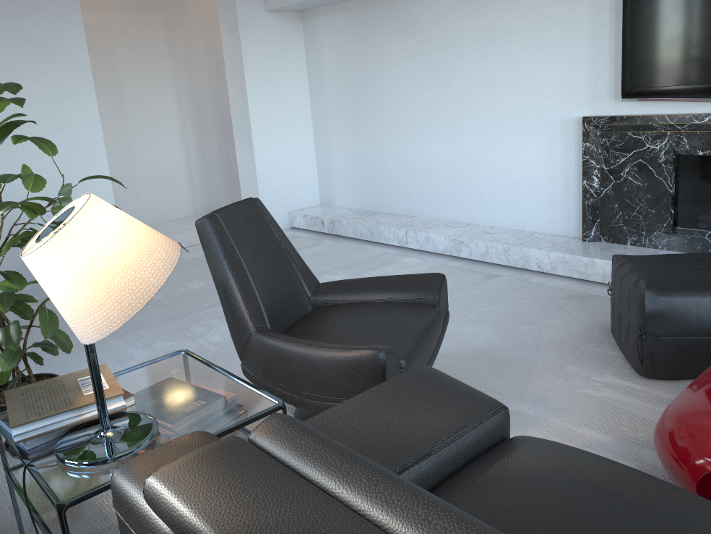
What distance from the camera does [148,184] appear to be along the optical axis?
21.6ft

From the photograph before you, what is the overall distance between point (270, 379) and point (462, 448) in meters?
0.83

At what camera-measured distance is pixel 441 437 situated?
59.2 inches

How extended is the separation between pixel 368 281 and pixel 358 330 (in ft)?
1.31

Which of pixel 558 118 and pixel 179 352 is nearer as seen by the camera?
pixel 179 352

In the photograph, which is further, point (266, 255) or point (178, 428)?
point (266, 255)

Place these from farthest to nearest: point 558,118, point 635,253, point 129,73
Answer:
point 129,73
point 558,118
point 635,253

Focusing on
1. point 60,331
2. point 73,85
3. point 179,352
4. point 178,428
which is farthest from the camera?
point 73,85

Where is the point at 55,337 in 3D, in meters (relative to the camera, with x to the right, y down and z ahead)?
(-1.08, 0.25, 2.31)

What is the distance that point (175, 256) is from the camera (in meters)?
1.50

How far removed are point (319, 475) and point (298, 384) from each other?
1.02 meters

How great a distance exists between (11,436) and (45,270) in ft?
1.82

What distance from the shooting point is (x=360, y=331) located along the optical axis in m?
2.28

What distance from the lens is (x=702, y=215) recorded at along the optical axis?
3511 millimetres

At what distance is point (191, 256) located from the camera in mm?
5135

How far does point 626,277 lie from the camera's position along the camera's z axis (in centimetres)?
267

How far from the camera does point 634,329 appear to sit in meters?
2.55

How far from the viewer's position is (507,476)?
4.64 ft

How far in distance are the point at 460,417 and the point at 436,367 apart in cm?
120

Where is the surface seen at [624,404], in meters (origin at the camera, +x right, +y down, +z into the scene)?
(0.98, 0.50, 2.35)

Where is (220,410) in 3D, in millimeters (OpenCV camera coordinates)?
(-359, 380, 1711)

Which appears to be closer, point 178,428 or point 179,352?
point 178,428

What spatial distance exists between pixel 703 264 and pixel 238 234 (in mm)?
1899
